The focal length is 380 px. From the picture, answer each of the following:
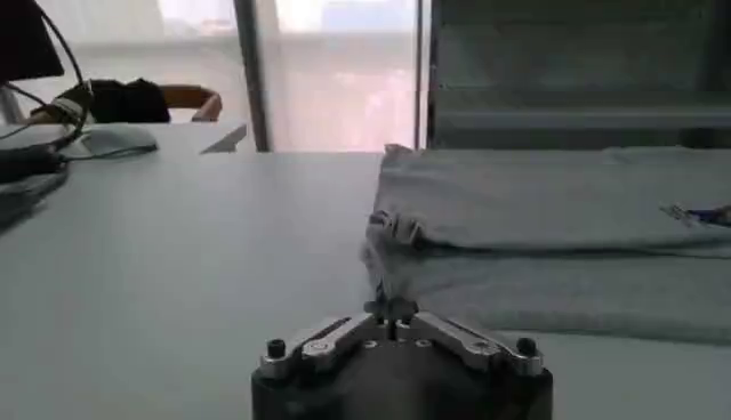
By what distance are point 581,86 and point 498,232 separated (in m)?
1.184

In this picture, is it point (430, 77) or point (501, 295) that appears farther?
point (430, 77)

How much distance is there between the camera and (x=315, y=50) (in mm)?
1563

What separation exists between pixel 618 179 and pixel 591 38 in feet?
3.622

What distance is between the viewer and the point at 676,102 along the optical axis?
100.3 centimetres

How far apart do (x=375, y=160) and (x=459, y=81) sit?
3.272ft

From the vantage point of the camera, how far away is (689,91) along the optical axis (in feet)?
3.647

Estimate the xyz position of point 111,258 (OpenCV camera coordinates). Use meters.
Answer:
(-0.195, 0.037, 0.289)

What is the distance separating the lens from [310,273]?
0.869 ft

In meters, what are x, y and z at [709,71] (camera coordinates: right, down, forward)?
(1.128, -0.455, 1.223)

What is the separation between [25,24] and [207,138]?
0.414 m

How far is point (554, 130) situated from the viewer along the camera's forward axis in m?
1.321

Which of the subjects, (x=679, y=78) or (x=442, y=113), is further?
(x=679, y=78)

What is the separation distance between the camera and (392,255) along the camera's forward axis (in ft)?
0.926

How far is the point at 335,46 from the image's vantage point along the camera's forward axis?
1544mm

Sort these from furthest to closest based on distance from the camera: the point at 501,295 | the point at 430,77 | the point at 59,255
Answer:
1. the point at 430,77
2. the point at 59,255
3. the point at 501,295

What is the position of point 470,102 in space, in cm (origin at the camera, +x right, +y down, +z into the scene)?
(30.4, -31.1, 107.4)

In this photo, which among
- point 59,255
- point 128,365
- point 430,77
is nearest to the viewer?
point 128,365

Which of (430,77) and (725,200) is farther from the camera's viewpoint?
(430,77)

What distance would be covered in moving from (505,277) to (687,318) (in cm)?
10.0

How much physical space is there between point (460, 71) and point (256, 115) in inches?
35.95

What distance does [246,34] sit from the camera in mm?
1551

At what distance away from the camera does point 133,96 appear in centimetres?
144.1
